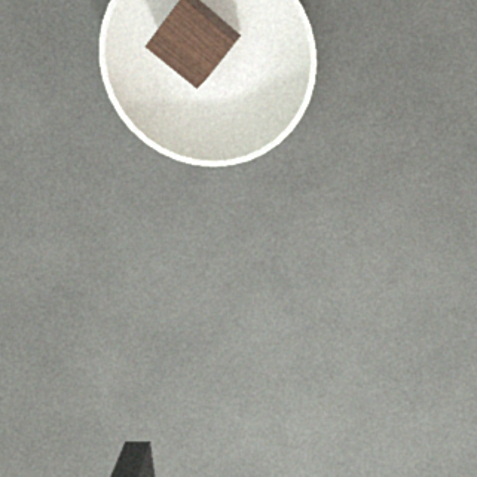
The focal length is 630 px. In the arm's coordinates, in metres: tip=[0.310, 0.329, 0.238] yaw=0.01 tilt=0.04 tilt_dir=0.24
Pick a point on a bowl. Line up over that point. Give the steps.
Bowl: pixel (241, 83)
Going straight down, the gripper lands at: (307, 149)
Error right in the picture ≈ -0.039 m
Error up in the picture ≈ 0.042 m
Picture right, in the arm's axes = (cos(yaw), sin(yaw)) = (cos(0.01), sin(0.01)) = (1.000, 0.010)
Picture up, in the arm's axes = (-sin(yaw), cos(yaw)) = (-0.010, 1.000)
Move = error right × picture right + error up × picture up = -0.039 × (1.000, 0.010) + 0.042 × (-0.010, 1.000) = (-0.039, 0.042) m
Goal = tip + move = (0.310, 0.329) + (-0.039, 0.042) = (0.271, 0.371) m
Distance to move = √((-0.039)² + 0.042²) = 0.057 m
Already lined up (within 0.02 m)? 0.057 ≥ 0.02, so no
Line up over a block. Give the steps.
Block: pixel (192, 40)
Going straight down, the gripper lands at: (307, 149)
Error right in the picture ≈ -0.058 m
Error up in the picture ≈ 0.072 m
Picture right, in the arm's axes = (cos(yaw), sin(yaw)) = (cos(0.01), sin(0.01)) = (1.000, 0.010)
Picture up, in the arm's axes = (-sin(yaw), cos(yaw)) = (-0.010, 1.000)
Move = error right × picture right + error up × picture up = -0.058 × (1.000, 0.010) + 0.072 × (-0.010, 1.000) = (-0.059, 0.071) m
Goal = tip + move = (0.310, 0.329) + (-0.059, 0.071) = (0.251, 0.400) m
Distance to move = √((-0.059)² + 0.071²) = 0.092 m
Already lined up (within 0.02 m)? 0.092 ≥ 0.02, so no
